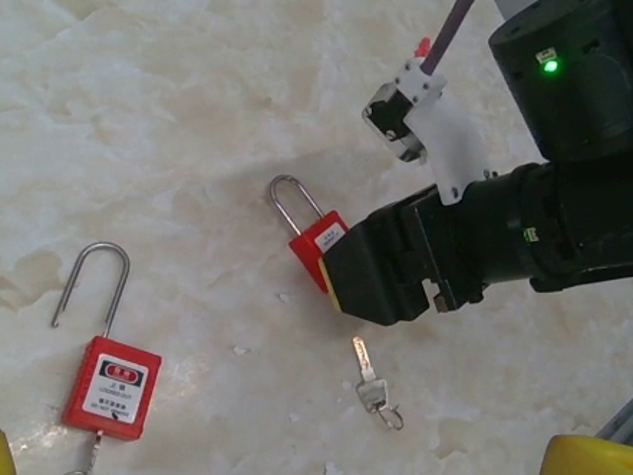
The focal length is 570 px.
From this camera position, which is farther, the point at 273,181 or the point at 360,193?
the point at 360,193

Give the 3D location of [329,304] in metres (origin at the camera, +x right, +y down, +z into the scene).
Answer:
(0.009, 0.048, 0.399)

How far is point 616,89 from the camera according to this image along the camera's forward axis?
22.4cm

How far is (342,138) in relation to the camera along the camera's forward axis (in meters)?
0.465

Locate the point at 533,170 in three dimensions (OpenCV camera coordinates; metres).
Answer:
(0.107, -0.033, 0.289)

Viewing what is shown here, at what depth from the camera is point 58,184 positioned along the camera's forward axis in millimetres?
322

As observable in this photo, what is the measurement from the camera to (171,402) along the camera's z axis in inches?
12.37

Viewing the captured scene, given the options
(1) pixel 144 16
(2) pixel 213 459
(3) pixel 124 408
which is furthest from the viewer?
(1) pixel 144 16

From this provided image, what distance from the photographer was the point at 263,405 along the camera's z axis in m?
0.345

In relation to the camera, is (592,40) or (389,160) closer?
(592,40)

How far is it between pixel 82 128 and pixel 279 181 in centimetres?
14.0

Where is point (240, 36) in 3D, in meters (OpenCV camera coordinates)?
(-0.060, -0.157, 0.443)

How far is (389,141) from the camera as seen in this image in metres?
0.321

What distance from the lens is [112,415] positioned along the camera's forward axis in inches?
10.83

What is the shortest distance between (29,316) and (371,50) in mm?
376

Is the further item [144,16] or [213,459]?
[144,16]

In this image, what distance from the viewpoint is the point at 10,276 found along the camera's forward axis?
29.0 cm

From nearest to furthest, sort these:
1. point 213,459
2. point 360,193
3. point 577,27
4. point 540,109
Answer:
1. point 577,27
2. point 540,109
3. point 213,459
4. point 360,193

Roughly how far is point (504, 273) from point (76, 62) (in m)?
0.290

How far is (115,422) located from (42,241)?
0.110 m

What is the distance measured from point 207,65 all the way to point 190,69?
0.015 metres

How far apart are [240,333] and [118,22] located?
0.755 feet

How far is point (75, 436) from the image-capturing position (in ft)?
0.920
